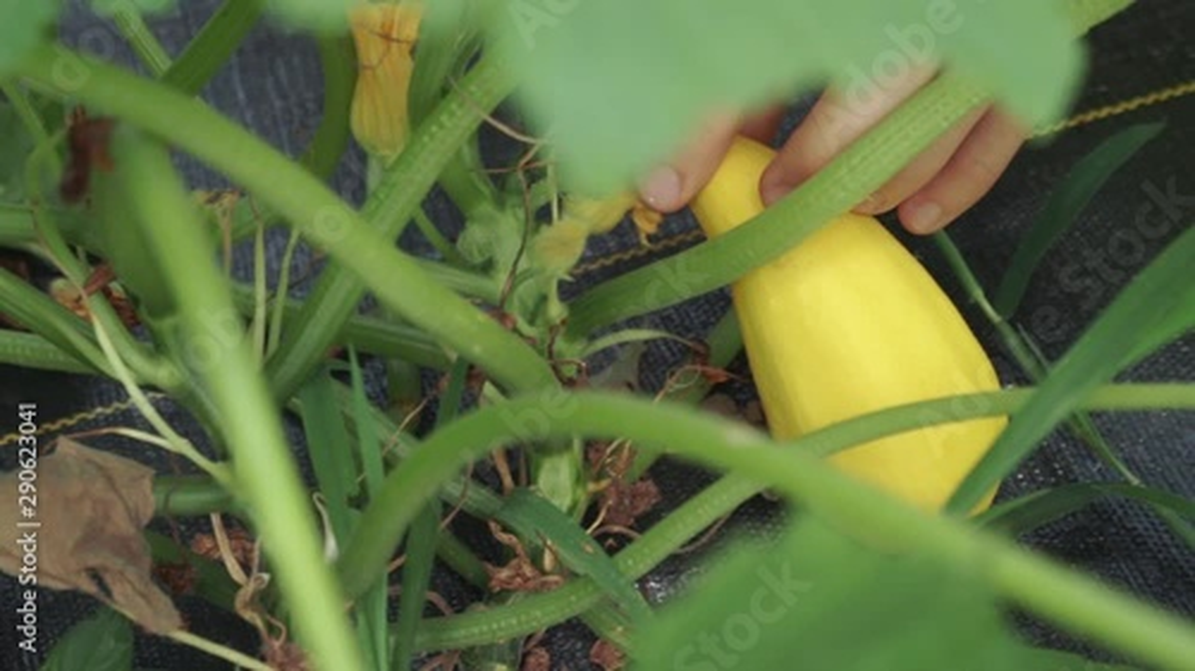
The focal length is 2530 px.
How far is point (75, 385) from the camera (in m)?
1.147
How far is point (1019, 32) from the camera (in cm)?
60.1
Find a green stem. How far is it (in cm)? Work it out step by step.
Location: (323, 213)
Edge pixels: (51, 46), (553, 376)
Apparent size = √((553 - 51)² + (376 - 46)²) = 601 px
Actual size ≈ 18.4 cm
Depth = focal length · actual size / apparent size = 2530 · 18.4 / 601 = 77.5 cm
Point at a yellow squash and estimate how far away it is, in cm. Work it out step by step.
Location: (852, 340)
Edge pixels: (718, 173), (985, 507)
Apparent size = √((985 - 718)² + (507 - 173)²) = 428 px
Actual size ≈ 16.7 cm
Depth = focal length · actual size / apparent size = 2530 · 16.7 / 428 = 98.7 cm
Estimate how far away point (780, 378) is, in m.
0.998
